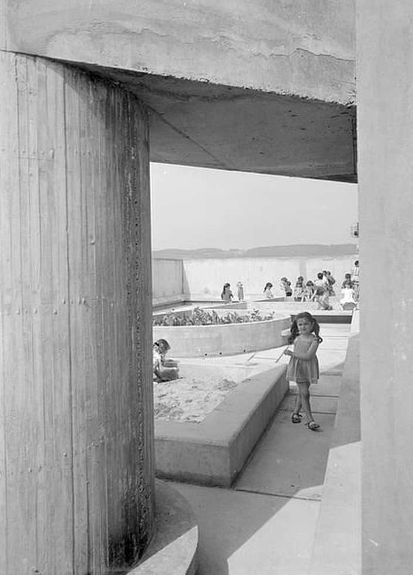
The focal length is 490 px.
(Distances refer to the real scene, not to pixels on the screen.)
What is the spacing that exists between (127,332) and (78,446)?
68 centimetres

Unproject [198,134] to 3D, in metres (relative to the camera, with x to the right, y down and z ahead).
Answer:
(-0.06, -1.09, 3.50)

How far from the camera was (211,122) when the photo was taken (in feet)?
10.6

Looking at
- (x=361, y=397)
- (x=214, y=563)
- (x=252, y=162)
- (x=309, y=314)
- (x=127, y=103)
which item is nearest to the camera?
(x=361, y=397)

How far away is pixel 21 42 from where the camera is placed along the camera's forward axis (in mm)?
2477

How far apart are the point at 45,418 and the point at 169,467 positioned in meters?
2.68

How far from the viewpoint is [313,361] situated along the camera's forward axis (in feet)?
20.6

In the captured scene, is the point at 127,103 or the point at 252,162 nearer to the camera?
the point at 127,103

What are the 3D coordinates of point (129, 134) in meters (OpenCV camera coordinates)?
(-0.46, -0.91, 2.93)

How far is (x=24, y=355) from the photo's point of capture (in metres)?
2.48

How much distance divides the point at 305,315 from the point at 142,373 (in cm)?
371

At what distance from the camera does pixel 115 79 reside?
109 inches

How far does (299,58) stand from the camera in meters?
2.71

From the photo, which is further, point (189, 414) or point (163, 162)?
point (189, 414)

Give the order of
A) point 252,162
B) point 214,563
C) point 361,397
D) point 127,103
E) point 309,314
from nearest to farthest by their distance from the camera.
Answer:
point 361,397
point 127,103
point 214,563
point 252,162
point 309,314

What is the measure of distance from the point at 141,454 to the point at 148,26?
2.45m

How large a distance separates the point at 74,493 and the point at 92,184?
1652mm

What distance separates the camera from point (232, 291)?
103 feet

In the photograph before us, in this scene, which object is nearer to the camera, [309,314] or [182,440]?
[182,440]

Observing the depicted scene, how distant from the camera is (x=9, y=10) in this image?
2.48 meters

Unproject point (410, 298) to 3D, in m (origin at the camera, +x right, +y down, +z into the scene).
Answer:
(0.93, 0.05, 2.23)

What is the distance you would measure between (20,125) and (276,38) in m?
1.43

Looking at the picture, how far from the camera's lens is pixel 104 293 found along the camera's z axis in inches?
108
